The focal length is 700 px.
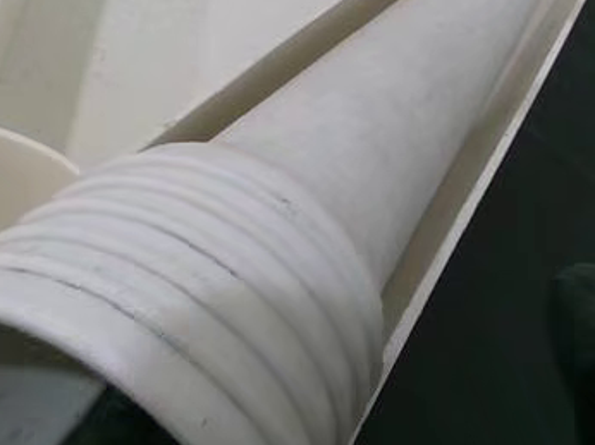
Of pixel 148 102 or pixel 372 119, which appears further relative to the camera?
pixel 148 102

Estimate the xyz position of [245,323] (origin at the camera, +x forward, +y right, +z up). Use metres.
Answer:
(0.067, -0.005, -0.010)

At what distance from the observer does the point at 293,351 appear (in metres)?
0.069

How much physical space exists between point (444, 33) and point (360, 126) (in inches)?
1.90

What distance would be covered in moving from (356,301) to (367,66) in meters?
0.061

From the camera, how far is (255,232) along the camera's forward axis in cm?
7.4

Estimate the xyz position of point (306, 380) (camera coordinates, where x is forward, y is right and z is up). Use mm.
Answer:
(69, 1, -15)

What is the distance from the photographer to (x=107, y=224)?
0.069 m

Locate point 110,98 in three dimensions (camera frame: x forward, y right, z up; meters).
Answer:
(0.160, -0.041, 0.027)

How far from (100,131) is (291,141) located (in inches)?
2.72

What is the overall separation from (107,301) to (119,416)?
0.035 ft

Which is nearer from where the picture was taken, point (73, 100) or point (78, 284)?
point (78, 284)

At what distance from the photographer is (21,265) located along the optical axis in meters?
0.069

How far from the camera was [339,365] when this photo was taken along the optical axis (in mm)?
72

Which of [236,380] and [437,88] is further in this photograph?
[437,88]

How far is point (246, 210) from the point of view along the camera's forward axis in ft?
0.249

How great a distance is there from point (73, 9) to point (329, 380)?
130 mm

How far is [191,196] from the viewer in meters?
0.074

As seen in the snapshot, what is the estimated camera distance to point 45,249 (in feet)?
0.225

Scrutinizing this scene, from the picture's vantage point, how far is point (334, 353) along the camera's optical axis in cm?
7.2

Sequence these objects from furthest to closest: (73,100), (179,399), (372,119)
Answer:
1. (73,100)
2. (372,119)
3. (179,399)

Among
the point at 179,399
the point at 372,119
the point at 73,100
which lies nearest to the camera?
the point at 179,399
